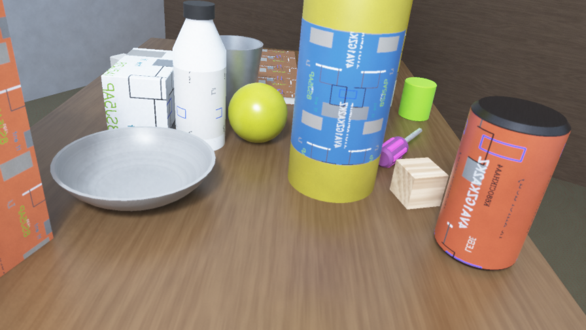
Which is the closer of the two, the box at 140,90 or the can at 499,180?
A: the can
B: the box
A
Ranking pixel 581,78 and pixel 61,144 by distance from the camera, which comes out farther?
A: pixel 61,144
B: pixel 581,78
B
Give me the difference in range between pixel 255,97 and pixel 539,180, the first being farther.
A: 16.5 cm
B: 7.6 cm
A
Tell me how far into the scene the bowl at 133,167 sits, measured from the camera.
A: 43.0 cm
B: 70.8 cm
A
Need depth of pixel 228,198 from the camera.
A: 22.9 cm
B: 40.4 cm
B
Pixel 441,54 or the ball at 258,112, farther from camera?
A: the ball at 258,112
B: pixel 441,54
B
